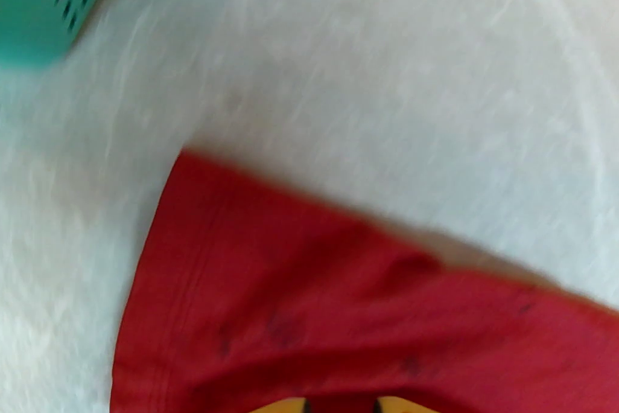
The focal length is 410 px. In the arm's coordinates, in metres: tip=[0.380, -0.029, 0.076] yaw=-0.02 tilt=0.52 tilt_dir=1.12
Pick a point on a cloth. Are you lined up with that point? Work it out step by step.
Cloth: pixel (265, 294)
Spot straight below the gripper: (270, 318)
Gap right in the picture ≈ -0.001 m
Gap up in the picture ≈ 0.010 m
Picture right, in the arm's axes = (cos(yaw), sin(yaw)) = (cos(-0.02), sin(-0.02)) = (1.000, -0.020)
Picture up, in the arm's axes = (-sin(yaw), cos(yaw)) = (0.020, 1.000)
Move = gap right × picture right + gap up × picture up = -0.001 × (1.000, -0.020) + 0.010 × (0.020, 1.000) = (-0.001, 0.010) m
Target = tip + move = (0.380, -0.029) + (-0.001, 0.010) = (0.379, -0.019) m
Distance to move = √((-0.001)² + 0.010²) = 0.010 m
Lined up (within 0.02 m)? 0.010 < 0.02, so yes
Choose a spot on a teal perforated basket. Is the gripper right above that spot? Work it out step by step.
Teal perforated basket: pixel (20, 5)
Spot straight below the gripper: (270, 318)
Gap right in the picture ≈ -0.082 m
Gap up in the picture ≈ 0.099 m
Picture right, in the arm's axes = (cos(yaw), sin(yaw)) = (cos(-0.02), sin(-0.02)) = (1.000, -0.020)
Picture up, in the arm's axes = (-sin(yaw), cos(yaw)) = (0.020, 1.000)
Move = gap right × picture right + gap up × picture up = -0.082 × (1.000, -0.020) + 0.099 × (0.020, 1.000) = (-0.080, 0.101) m
Target = tip + move = (0.380, -0.029) + (-0.080, 0.101) = (0.300, 0.072) m
Distance to move = √((-0.080)² + 0.101²) = 0.129 m
Lined up (within 0.02 m)? 0.129 ≥ 0.02, so no
